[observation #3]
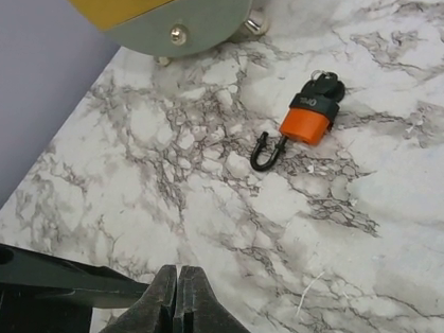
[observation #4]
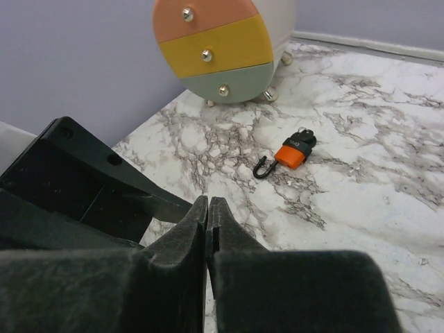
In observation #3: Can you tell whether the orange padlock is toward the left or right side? right
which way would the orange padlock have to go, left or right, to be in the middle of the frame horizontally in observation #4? left
